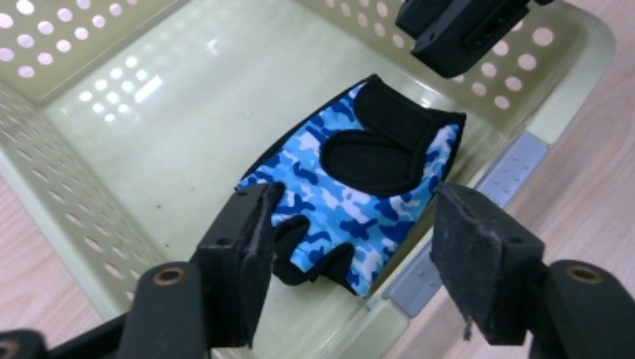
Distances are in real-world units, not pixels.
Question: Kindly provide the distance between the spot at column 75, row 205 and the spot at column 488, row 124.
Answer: ~8.9 inches

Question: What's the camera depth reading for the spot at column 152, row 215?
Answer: ~8.7 inches

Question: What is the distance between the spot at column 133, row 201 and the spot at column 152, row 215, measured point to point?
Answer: ~0.7 inches

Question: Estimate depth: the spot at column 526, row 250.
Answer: ~2.6 inches

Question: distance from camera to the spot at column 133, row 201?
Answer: ~8.9 inches

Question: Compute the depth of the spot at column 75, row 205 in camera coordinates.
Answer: ~6.3 inches

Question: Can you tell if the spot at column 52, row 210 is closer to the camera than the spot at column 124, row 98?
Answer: Yep

